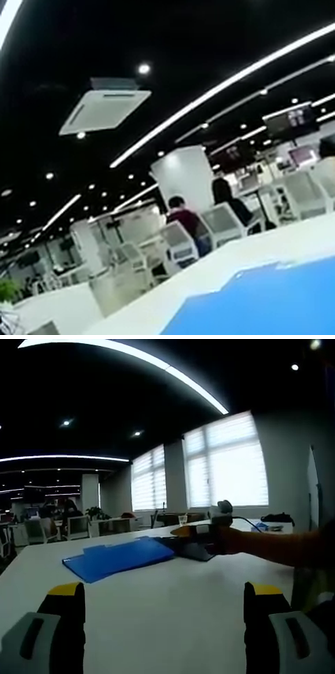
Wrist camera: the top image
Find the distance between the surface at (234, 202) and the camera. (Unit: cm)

About 316.5 cm.

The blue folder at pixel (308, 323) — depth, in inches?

About 8.9 in.

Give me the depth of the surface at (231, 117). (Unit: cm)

About 570.1 cm.

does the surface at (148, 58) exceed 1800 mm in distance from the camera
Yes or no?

Yes.

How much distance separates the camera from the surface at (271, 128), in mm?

About 3356 mm.

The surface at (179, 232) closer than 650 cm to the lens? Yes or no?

Yes.

